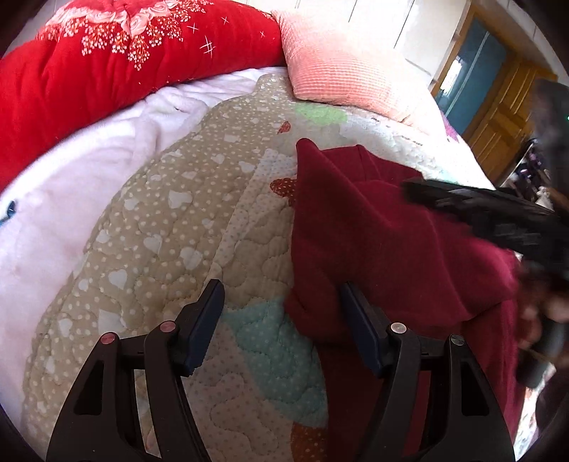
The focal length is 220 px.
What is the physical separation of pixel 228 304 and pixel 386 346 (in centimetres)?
8.6

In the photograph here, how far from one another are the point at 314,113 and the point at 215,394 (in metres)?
0.335

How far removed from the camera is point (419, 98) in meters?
0.334

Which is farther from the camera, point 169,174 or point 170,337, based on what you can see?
point 169,174

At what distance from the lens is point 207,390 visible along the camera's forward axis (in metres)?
0.085

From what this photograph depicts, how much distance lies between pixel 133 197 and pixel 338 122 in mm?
282

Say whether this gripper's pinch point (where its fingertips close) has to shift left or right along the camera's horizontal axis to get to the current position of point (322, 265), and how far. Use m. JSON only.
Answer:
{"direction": "right", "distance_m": 0.025}

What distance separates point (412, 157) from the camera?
0.291m

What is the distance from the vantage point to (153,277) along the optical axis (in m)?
0.110

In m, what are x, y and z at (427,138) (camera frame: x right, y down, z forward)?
(0.342, -0.223, 0.394)

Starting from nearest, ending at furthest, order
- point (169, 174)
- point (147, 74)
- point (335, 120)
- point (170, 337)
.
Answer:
point (170, 337)
point (169, 174)
point (147, 74)
point (335, 120)

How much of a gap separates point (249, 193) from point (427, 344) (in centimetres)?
15.4

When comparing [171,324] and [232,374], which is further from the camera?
[232,374]

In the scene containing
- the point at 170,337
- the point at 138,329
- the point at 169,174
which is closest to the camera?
the point at 170,337

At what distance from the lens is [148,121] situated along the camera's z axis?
0.198 m

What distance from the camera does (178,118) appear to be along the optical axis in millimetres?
212

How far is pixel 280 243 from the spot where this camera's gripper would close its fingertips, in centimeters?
3.4

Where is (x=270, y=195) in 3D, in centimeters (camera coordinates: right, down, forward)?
(-0.9, -3.1, 17.5)

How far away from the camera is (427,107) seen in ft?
1.152

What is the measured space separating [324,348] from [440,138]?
57.4cm

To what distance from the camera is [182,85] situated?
288 mm

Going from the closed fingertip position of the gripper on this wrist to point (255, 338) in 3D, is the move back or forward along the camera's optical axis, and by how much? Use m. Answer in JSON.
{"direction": "back", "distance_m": 0.021}

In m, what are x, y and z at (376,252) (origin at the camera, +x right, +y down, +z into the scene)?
(0.059, 0.012, 0.127)

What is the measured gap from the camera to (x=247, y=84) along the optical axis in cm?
34.3

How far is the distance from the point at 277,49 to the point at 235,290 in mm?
539

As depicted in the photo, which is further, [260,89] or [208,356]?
[260,89]

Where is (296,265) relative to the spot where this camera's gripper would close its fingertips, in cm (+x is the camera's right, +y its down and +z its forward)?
(1.0, -1.5, 0.4)
